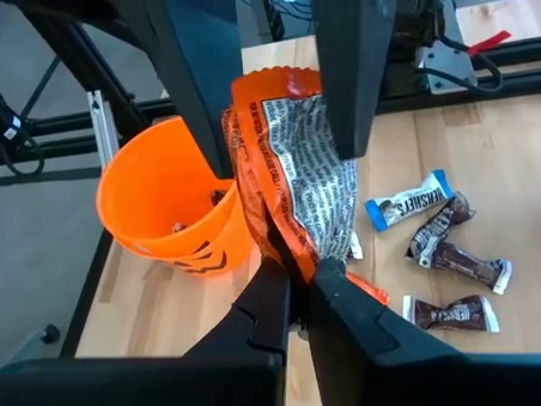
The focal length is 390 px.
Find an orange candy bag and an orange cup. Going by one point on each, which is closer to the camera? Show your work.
Orange candy bag: pixel (297, 183), depth ≈ 9.6 cm
Orange cup: pixel (158, 183), depth ≈ 43.6 cm
Compare the depths: 9.6 < 43.6
Closer: orange candy bag
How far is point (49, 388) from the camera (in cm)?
3.5
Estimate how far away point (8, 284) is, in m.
1.65
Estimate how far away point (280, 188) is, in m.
0.10
